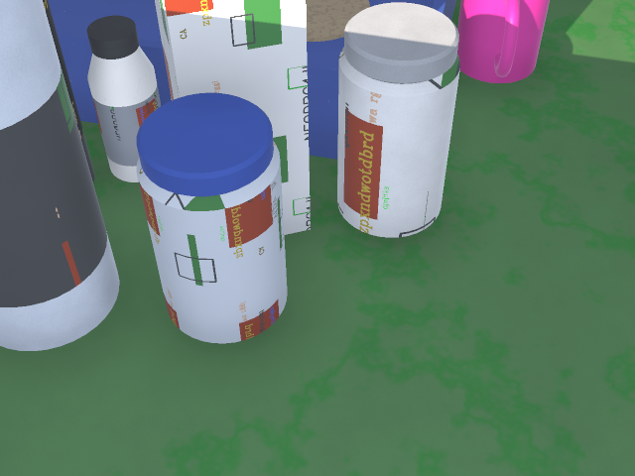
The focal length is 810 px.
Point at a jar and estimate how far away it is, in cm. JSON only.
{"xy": [395, 117], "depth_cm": 45.4}
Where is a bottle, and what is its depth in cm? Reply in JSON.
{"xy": [120, 90], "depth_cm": 51.6}
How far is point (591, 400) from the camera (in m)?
0.44
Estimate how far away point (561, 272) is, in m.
0.51
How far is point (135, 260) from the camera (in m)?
0.52
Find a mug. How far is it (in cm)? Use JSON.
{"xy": [489, 36], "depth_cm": 62.2}
